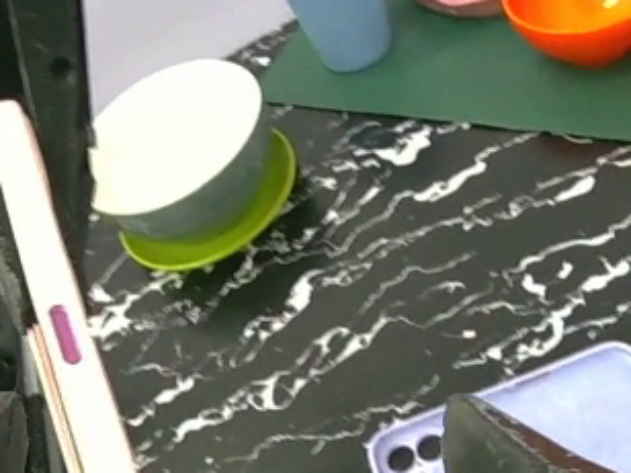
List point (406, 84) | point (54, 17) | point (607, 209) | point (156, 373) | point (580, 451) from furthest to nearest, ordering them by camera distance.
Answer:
point (406, 84) → point (156, 373) → point (607, 209) → point (580, 451) → point (54, 17)

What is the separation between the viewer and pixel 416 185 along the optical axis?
0.577 metres

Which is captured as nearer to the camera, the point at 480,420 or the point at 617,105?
the point at 480,420

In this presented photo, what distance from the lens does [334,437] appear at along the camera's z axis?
468 mm

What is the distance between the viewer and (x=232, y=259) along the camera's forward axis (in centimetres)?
59.5

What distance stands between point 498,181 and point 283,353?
18.4cm

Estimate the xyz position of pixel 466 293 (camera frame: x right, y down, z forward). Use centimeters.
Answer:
(9.2, 3.6, 50.3)

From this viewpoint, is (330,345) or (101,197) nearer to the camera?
(330,345)

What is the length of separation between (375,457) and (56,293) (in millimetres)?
276

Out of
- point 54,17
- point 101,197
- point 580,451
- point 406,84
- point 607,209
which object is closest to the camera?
point 54,17

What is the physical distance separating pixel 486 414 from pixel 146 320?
1.584 feet

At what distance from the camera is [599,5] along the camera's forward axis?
583 millimetres

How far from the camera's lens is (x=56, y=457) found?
0.529 m

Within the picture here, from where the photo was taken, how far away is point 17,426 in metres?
0.135

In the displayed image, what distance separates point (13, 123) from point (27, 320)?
62mm

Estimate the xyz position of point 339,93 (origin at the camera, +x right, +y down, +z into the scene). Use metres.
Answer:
(0.018, -0.116, 0.673)

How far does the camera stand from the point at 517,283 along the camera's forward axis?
1.622 feet

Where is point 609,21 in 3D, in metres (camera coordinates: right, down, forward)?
(0.198, -0.144, 0.576)

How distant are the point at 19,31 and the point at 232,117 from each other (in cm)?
36.7

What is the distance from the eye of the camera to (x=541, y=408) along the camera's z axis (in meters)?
0.433

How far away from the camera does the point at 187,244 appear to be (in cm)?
59.1

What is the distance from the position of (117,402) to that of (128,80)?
385mm

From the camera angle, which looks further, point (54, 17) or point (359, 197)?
point (359, 197)
